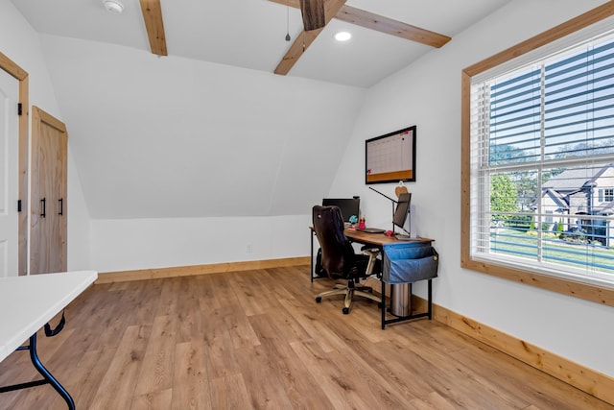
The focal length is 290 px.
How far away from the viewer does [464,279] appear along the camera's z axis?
8.11ft

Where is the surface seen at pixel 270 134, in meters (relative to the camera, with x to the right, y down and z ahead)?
(-0.48, -0.91, 3.80)

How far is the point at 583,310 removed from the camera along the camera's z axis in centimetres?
174

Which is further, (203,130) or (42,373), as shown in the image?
(203,130)

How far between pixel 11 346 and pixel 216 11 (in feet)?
7.46

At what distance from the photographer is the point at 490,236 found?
2.35m

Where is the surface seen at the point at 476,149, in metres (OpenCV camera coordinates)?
(1.40, -0.46, 2.41)

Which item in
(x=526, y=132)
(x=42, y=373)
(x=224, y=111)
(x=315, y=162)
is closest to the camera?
(x=42, y=373)

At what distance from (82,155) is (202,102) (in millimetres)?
1527

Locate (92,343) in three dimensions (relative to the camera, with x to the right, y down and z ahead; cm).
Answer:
(-167, 107, 226)

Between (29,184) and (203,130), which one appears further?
(203,130)

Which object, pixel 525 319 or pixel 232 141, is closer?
pixel 525 319

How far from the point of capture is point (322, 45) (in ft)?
8.74

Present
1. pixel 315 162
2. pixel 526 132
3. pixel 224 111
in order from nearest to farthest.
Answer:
pixel 526 132 → pixel 224 111 → pixel 315 162

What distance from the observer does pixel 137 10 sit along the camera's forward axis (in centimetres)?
217

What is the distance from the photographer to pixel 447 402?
63.6 inches

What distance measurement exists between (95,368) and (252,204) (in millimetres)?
2837

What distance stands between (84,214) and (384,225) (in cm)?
377

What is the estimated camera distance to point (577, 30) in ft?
5.76

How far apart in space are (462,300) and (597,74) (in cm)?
179

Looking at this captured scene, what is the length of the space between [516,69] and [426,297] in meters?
2.05

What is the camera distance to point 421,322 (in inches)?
105

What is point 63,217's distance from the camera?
308 cm
